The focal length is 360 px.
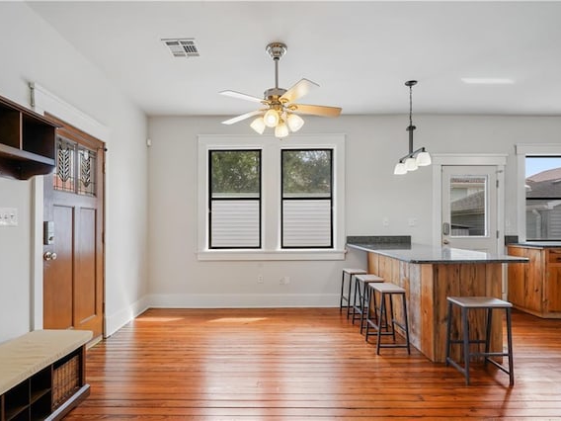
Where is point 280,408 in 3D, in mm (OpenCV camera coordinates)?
(3, 1280, 2324)

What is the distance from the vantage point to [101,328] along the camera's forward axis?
3702 mm

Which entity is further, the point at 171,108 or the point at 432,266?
the point at 171,108

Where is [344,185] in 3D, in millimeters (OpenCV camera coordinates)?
(903, -357, 5100)

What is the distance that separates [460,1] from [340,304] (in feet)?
12.2

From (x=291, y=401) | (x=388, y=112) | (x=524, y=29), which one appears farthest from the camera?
(x=388, y=112)

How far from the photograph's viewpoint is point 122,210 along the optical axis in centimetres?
422

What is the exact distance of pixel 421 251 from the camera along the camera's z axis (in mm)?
3658

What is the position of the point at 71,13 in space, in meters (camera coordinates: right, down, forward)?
(-1.53, -1.44, 2.63)

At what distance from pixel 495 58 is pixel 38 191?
4.06 meters

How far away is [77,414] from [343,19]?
10.8 ft

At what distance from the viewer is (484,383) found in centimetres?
269

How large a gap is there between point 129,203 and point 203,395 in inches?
107

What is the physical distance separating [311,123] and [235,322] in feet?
9.46

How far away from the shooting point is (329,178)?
5.19 meters

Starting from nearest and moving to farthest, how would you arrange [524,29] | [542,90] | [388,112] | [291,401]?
1. [291,401]
2. [524,29]
3. [542,90]
4. [388,112]

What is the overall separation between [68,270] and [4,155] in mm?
1349

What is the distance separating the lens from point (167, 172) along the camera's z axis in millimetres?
5089

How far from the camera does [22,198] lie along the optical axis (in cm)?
245

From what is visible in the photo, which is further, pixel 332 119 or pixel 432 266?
pixel 332 119

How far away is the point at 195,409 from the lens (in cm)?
232

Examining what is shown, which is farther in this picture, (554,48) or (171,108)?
(171,108)

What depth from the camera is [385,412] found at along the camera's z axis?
2.28m
